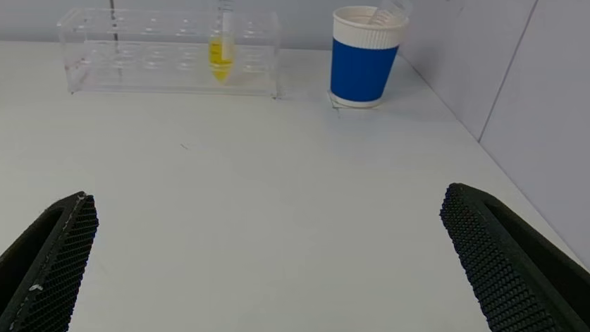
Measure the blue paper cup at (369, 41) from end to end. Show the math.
Actual span ≈ 11.1 cm
Edges: (366, 107), (371, 6)
Apparent span = √((371 − 366)² + (107 − 6)²) = 101 px
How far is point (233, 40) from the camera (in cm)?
50.4
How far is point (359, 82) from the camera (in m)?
0.487
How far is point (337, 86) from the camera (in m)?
0.506
